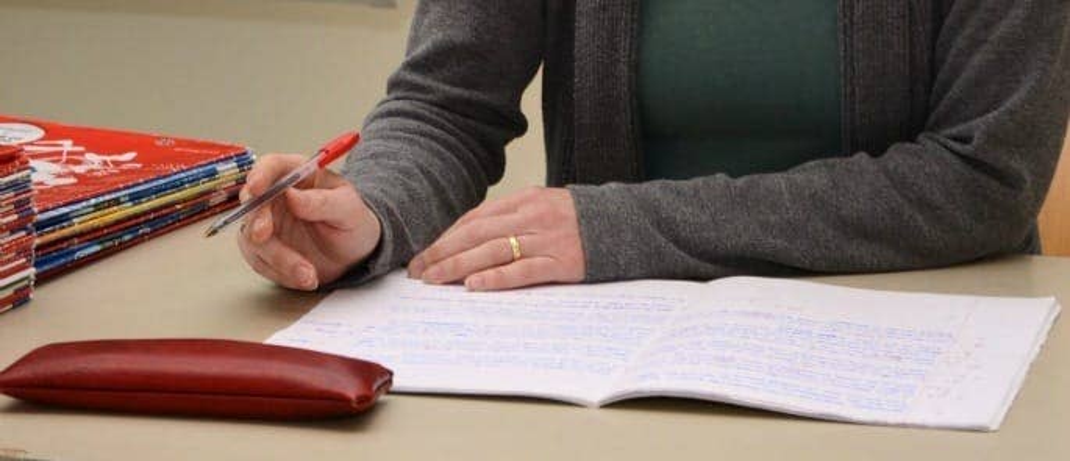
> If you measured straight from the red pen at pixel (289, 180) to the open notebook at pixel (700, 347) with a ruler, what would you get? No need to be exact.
1 foot.
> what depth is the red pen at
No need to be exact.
5 feet.
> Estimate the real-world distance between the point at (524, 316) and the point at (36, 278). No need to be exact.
1 foot.
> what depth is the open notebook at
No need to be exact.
4 feet.
